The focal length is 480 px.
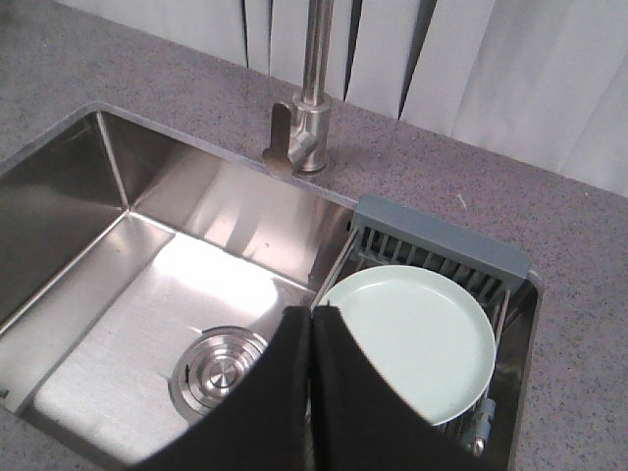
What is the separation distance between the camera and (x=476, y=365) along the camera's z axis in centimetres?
46.3

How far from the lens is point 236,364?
2.065 feet

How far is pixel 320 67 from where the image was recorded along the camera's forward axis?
0.494 meters

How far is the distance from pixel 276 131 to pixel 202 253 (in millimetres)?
305

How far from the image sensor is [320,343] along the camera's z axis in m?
0.095

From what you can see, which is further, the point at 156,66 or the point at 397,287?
the point at 156,66

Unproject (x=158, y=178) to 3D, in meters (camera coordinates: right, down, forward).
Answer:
(-0.219, -0.059, 0.687)

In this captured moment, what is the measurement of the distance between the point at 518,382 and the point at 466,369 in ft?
0.153

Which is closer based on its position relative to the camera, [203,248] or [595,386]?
[595,386]

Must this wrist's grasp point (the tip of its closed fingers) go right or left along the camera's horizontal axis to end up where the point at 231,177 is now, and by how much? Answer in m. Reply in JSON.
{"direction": "left", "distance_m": 0.105}

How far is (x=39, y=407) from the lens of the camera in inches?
22.72

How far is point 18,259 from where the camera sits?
0.619 meters

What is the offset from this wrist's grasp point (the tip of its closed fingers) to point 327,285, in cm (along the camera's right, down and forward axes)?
(1.4, 3.8, 38.8)

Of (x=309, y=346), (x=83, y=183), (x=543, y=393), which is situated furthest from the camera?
(x=83, y=183)

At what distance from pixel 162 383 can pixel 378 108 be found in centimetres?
45.9

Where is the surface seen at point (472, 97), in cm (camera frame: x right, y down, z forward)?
(20.0, -15.4, 61.3)

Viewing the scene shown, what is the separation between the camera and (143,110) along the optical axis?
639 mm

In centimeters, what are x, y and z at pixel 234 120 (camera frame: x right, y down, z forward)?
(-10.5, -13.2, 64.0)

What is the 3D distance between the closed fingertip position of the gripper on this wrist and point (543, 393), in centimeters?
37.9

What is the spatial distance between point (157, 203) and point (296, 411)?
700 millimetres

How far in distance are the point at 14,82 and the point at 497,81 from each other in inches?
24.90

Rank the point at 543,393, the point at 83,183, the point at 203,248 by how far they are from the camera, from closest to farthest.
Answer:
the point at 543,393 → the point at 83,183 → the point at 203,248

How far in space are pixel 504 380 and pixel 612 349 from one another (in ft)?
0.352

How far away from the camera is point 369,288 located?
0.545 meters

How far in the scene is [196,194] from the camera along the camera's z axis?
0.675m

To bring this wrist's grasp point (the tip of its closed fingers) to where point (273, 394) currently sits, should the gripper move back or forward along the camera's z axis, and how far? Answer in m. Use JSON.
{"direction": "back", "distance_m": 0.043}

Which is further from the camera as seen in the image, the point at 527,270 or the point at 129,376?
the point at 129,376
